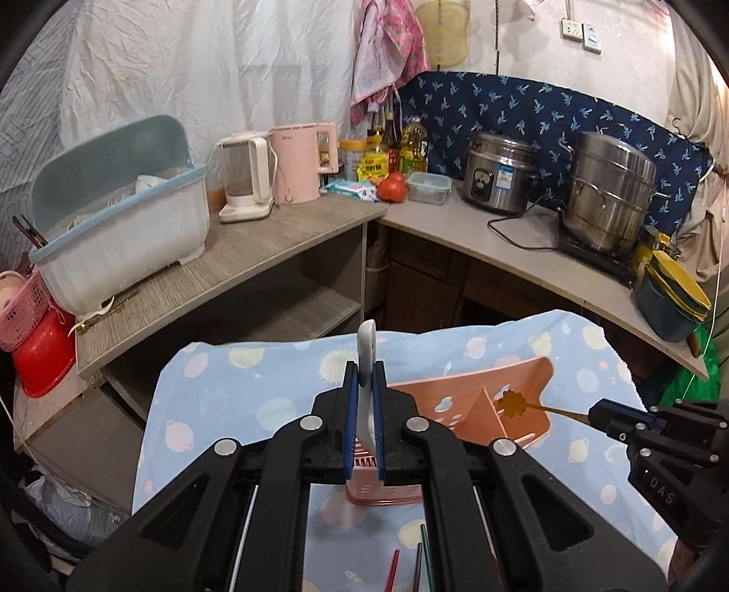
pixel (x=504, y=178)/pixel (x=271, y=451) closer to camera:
pixel (x=271, y=451)
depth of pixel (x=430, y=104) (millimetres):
1034
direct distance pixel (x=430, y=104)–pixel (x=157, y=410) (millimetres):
1401
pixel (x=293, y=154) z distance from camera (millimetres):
682
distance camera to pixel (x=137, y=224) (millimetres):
358
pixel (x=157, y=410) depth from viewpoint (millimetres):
292
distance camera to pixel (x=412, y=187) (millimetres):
857
